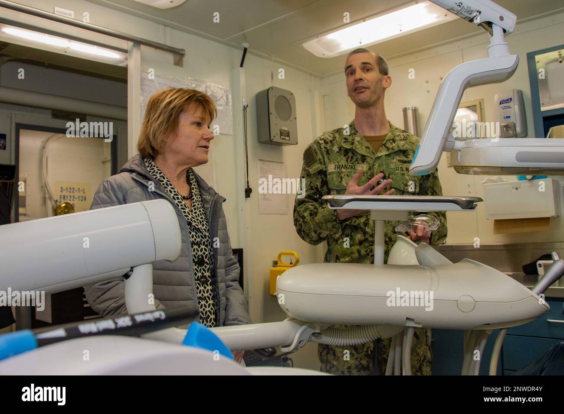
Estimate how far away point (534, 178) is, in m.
2.557
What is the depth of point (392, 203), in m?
0.721
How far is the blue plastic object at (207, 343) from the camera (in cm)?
32.3
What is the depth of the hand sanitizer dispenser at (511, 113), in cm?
278.3
